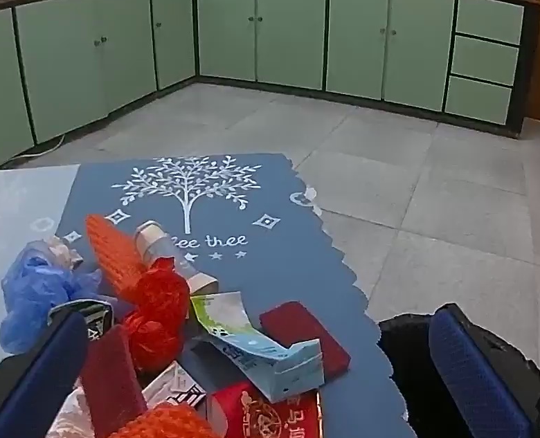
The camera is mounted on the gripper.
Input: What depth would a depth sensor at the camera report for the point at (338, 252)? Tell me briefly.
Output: Approximately 46 centimeters.
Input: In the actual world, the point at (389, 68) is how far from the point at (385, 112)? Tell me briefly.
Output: Roughly 25 centimeters in a straight line.
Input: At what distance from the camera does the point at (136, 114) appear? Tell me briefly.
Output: Roughly 228 centimeters from the viewpoint.
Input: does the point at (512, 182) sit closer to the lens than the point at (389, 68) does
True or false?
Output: true
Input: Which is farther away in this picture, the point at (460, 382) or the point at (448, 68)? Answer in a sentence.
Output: The farther one is the point at (448, 68).
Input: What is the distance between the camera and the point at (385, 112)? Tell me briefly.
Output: 230 centimeters, roughly.
